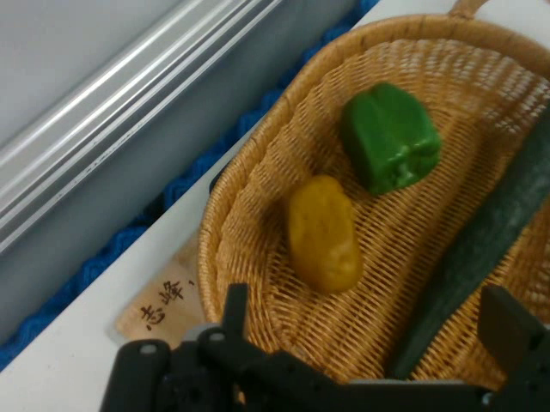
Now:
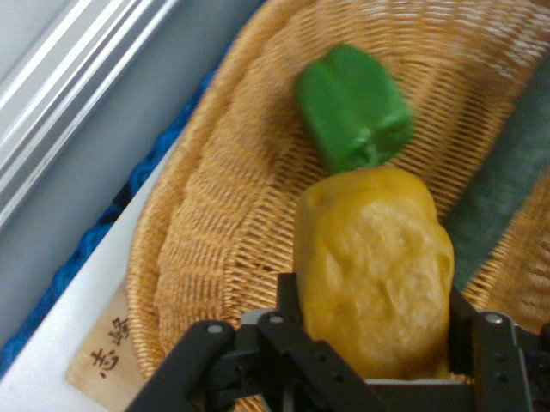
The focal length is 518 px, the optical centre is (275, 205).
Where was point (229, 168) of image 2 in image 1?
[281, 170]
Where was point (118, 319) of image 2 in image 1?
[168, 282]
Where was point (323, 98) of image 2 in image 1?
[370, 119]
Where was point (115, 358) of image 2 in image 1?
[162, 314]
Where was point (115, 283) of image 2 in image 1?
[168, 255]
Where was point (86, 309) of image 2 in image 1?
[140, 273]
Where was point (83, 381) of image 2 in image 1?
[130, 331]
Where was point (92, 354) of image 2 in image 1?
[142, 308]
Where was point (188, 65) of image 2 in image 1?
[229, 106]
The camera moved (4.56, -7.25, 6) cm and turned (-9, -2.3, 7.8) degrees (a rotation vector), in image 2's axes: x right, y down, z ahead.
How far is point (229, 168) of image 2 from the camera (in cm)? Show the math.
Match in image 1: (281, 170)
Lens distortion: small
Without the rotation = (281, 170) rotated by (9, 2.3, -7.8) degrees = (292, 85)
Shift in y = 85 - 168 = -83 px
Pixels from centre = 85 - 205 = -120 px
Depth = (focal length * move down - pixels from centre * move ahead) / shift = (518 * (-7.25) - (-120) * 6) / (-83) = (-3755.5 - (-720)) / (-83) = -3035.5 / (-83) = 36.6 cm
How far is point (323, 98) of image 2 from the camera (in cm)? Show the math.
Match in image 1: (370, 119)
Lens distortion: small
Without the rotation = (370, 119) rotated by (9, 2.3, -7.8) degrees = (377, 17)
Shift in y = 17 - 98 = -81 px
Pixels from centre = 17 - 205 = -188 px
Depth = (focal length * move down - pixels from centre * move ahead) / shift = (518 * (-7.25) - (-188) * 6) / (-81) = (-3755.5 - (-1128)) / (-81) = -2627.5 / (-81) = 32.4 cm
